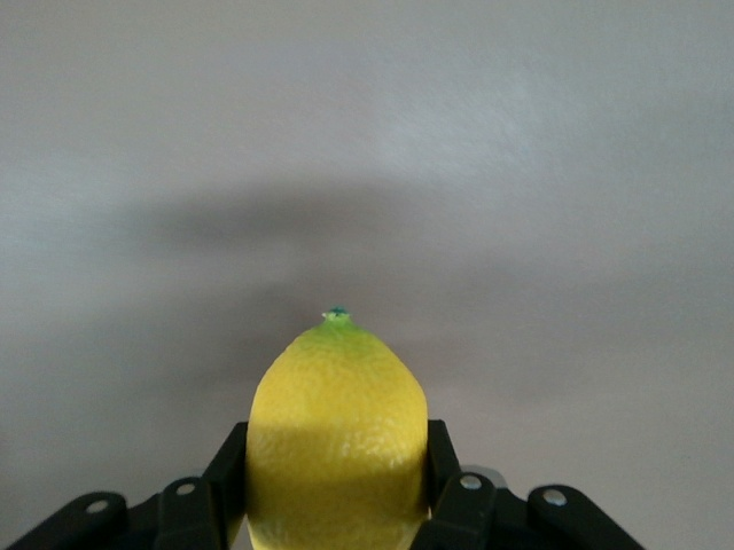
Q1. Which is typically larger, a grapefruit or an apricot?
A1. A grapefruit

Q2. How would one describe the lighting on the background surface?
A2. Dim and uneven, with soft shadows

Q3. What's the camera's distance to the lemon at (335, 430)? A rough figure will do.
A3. The distance between the camera and the lemon at (335, 430) comes out to 12 centimeters.

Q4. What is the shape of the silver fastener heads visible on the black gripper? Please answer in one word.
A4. Round

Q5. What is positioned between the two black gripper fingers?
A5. A yellow lemon is positioned between the two black gripper fingers.

